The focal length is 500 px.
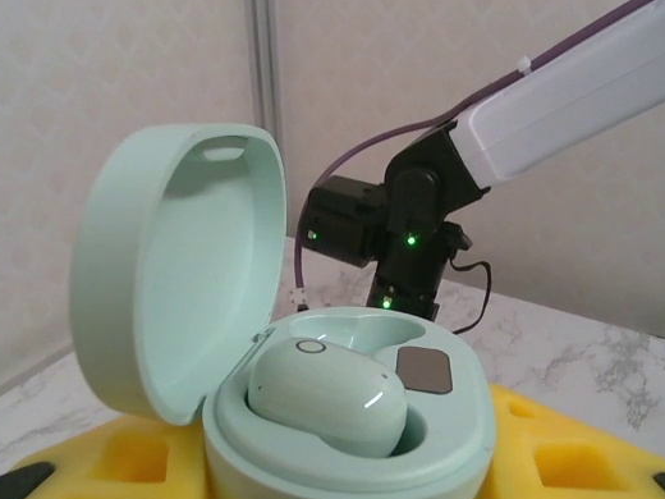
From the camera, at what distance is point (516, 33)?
24.94 inches

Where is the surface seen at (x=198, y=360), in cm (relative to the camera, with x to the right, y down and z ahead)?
(-2.4, 2.0, 8.9)

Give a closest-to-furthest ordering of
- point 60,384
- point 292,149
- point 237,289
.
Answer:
point 237,289 < point 60,384 < point 292,149

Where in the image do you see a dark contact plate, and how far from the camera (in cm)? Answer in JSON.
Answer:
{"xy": [423, 369], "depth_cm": 8.6}

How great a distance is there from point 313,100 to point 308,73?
0.042m

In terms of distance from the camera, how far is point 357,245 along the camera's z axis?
1.375ft

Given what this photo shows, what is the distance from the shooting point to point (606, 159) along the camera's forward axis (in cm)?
63.4

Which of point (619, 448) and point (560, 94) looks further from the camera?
point (560, 94)

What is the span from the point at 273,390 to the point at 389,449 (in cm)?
1.9

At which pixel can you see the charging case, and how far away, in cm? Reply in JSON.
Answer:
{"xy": [351, 467], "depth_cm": 6.3}

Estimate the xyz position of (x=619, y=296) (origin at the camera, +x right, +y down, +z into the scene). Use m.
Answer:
(0.411, 0.067, 0.694)

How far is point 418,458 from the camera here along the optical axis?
0.065m

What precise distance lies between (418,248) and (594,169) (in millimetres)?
386

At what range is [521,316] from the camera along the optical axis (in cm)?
66.1

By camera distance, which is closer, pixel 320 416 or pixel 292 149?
pixel 320 416

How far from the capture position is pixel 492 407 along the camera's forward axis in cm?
7.8

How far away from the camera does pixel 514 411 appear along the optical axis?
85 mm

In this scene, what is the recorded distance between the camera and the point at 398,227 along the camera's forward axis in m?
0.381

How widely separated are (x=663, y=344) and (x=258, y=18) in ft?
2.420
